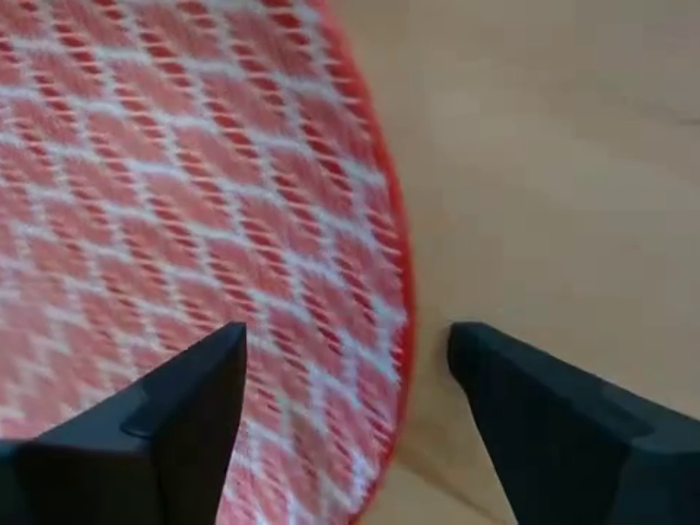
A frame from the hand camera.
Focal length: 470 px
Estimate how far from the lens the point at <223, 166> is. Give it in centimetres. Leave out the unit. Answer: 11.1
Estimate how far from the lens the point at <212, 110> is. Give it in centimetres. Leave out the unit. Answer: 10.9
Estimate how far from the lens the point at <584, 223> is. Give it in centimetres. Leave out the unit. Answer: 9.3
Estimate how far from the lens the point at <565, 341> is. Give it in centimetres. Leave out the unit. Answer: 10.0
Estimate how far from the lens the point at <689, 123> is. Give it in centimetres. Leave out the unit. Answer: 8.4
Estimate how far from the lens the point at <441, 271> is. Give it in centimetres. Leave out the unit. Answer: 10.4
